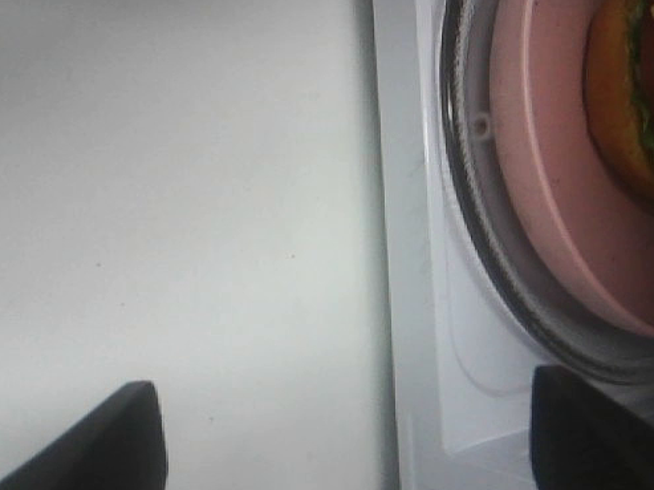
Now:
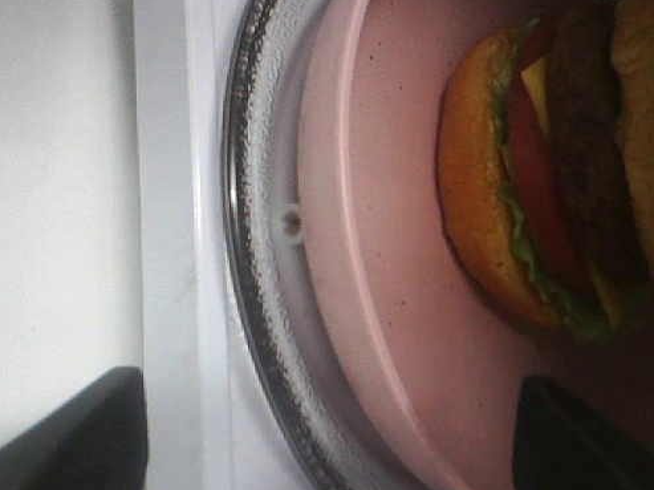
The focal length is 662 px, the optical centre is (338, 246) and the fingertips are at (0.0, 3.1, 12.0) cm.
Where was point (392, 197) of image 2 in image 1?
[553, 106]
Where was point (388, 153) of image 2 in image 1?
[548, 72]
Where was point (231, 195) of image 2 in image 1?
[448, 108]
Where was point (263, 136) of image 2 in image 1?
[464, 64]
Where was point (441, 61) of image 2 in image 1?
[588, 2]
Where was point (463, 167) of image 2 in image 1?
[604, 81]
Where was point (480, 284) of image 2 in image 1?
[615, 171]
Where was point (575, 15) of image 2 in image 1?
out of view
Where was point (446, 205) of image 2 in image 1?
[590, 111]
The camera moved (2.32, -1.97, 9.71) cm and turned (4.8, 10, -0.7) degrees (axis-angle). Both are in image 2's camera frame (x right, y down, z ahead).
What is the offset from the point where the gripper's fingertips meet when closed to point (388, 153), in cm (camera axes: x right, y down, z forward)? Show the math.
Match in image 1: (548, 72)
Lens distortion: small
With the camera's turn undone = (548, 72) rotated by (-4.8, -10, 0.7) degrees = (425, 137)
Parallax in x = 425 - 388 = 37 px
Pixels from centre = 425 - 338 = 87 px
Depth = (focal length * move right - pixels from centre * move ahead) / parallax = (662 * 2.32 - 87 * 9.71) / 37 = (1535.84 - 844.77) / 37 = 691.07 / 37 = 18.7 cm
Right of the camera = (x - centre x) * depth / focal length = (388 - 338) * 18.7 / 662 = 1.4 cm
Down from the camera = (y - centre y) * depth / focal length = (153 - 246) * 18.7 / 662 = -2.6 cm
Offset = (right, down, depth) - fingertips = (1.4, -2.6, 18.7) - (0.0, 3.1, 12.0) = (1.4, -5.7, 6.7) cm
Between the fingers? no
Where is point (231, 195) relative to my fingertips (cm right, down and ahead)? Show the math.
Match in image 1: (448, 108)
Lens distortion: small
With the camera's turn undone = (448, 108) rotated by (-4.8, -10, 0.7) degrees = (332, 167)
Parallax in x = 332 - 231 = 101 px
Pixels from centre = 332 - 338 = -6 px
Depth = (focal length * move right - pixels from centre * move ahead) / parallax = (662 * 2.32 - (-6) * 9.71) / 101 = (1535.84 - (-58.26)) / 101 = 1594.1 / 101 = 15.8 cm
Right of the camera = (x - centre x) * depth / focal length = (231 - 338) * 15.8 / 662 = -2.6 cm
Down from the camera = (y - centre y) * depth / focal length = (195 - 246) * 15.8 / 662 = -1.2 cm
Offset = (right, down, depth) - fingertips = (-2.6, -1.2, 15.8) - (0.0, 3.1, 12.0) = (-2.6, -4.3, 3.8) cm
Between the fingers? no
